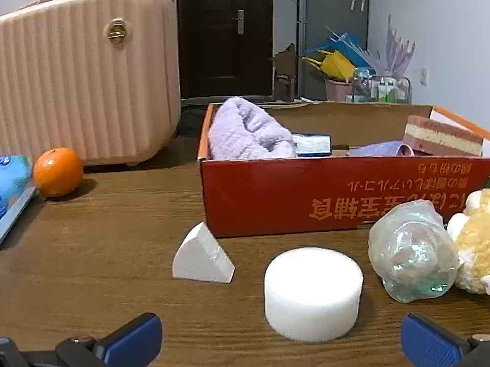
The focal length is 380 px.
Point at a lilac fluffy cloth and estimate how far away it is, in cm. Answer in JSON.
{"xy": [243, 132], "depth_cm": 30.3}
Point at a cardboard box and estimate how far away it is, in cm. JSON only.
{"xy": [335, 193], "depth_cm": 30.9}
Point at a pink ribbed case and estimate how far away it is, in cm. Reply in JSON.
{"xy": [54, 73], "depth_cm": 37.7}
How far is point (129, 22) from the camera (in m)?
0.361
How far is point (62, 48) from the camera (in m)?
0.363
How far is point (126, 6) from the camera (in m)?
0.351
